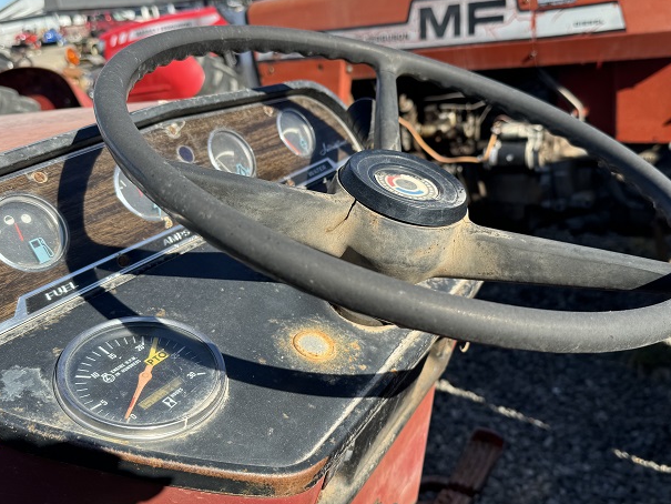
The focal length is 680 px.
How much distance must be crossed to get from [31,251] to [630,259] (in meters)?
0.91

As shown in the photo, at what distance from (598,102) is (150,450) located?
8.90 ft

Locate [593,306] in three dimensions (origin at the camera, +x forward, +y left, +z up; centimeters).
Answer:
(310, -119, -25)

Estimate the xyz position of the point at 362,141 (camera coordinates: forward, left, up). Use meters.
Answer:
(1.82, -0.07, 0.29)

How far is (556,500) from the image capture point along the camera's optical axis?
2.11 metres

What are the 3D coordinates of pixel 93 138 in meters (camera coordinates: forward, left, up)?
(1.26, 0.44, 0.21)

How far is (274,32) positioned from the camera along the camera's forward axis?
4.37 ft

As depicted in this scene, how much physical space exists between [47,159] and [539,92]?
2542 millimetres

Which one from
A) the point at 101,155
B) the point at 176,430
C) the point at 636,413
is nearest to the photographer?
the point at 176,430

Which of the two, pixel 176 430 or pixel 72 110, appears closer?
pixel 176 430

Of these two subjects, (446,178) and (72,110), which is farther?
(72,110)

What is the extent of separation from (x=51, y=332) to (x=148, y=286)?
0.59 ft

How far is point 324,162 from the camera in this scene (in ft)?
5.61

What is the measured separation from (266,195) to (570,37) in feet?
8.01

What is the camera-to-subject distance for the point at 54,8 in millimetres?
26962

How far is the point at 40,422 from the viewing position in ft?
2.86

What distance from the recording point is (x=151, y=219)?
131 cm

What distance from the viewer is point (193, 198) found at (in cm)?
71

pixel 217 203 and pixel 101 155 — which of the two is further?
pixel 101 155

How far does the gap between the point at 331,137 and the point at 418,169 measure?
77cm

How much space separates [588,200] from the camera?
3.06m

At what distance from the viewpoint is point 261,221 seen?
86 centimetres

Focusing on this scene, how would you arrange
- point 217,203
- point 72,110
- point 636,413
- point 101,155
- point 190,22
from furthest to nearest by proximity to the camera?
1. point 190,22
2. point 636,413
3. point 72,110
4. point 101,155
5. point 217,203
